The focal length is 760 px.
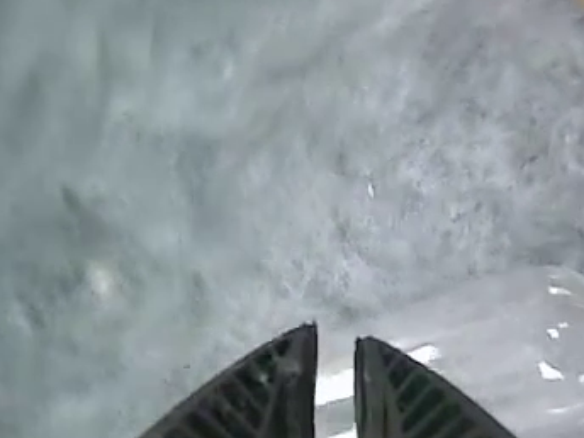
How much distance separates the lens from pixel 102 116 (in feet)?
0.685

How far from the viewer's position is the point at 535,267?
20.0 centimetres

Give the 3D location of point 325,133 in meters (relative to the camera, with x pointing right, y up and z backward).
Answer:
(0.009, 0.023, -0.202)

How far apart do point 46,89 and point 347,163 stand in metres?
0.080

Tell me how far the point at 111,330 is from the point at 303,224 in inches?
2.36

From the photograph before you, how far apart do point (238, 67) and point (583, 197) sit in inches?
3.81

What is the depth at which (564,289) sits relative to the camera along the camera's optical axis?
0.199 meters

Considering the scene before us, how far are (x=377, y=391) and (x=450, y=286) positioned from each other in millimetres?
88

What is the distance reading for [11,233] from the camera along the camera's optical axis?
0.709 feet

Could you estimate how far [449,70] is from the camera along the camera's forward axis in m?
0.196

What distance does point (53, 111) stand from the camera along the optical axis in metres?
0.211

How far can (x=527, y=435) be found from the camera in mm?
207

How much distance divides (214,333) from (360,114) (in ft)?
0.235

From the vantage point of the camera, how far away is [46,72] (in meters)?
0.211

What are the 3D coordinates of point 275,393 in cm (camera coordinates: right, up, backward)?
(-0.2, -2.6, -11.6)

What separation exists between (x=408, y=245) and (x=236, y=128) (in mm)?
55

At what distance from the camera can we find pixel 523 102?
0.194 metres

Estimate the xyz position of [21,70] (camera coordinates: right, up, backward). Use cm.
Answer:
(-6.9, 3.8, -21.2)
